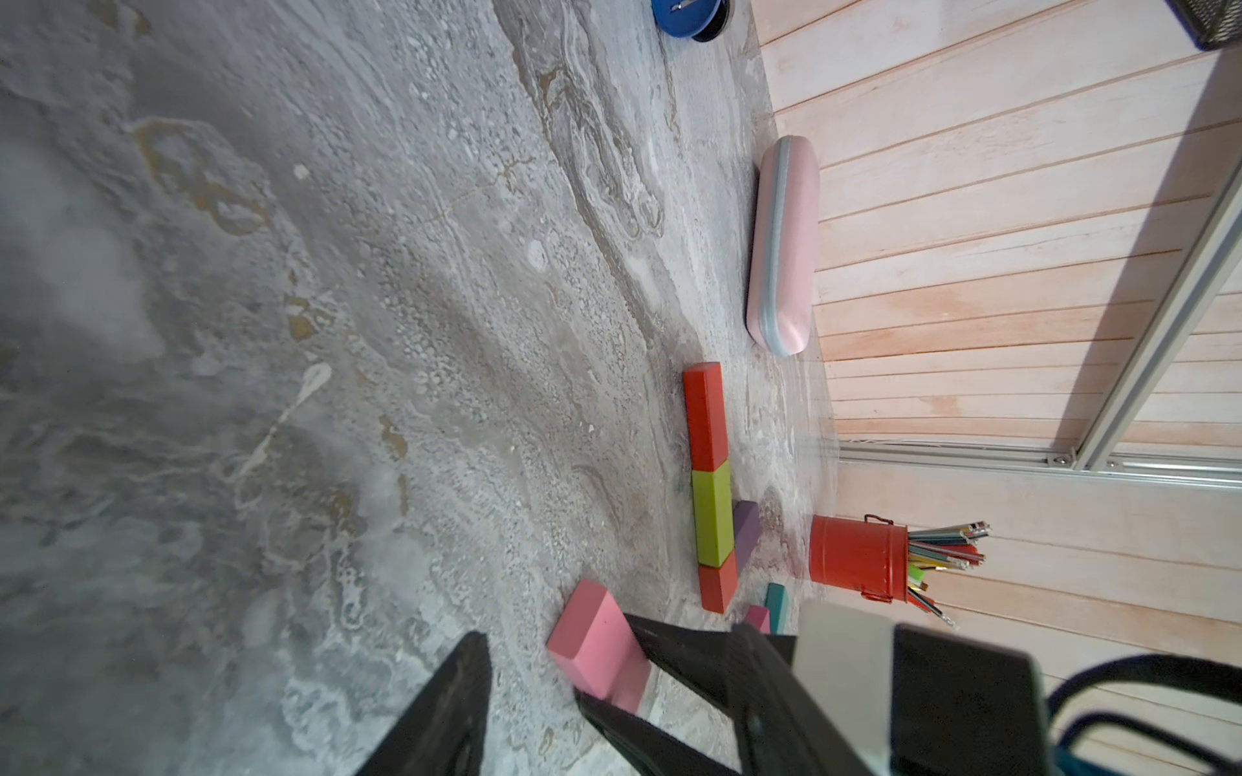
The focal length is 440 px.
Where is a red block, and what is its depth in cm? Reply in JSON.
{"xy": [700, 378], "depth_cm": 25.5}
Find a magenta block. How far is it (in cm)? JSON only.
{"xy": [592, 645], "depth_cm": 17.1}
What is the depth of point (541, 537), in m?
0.16
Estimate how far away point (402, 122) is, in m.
0.12
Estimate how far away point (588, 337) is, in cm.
18.6
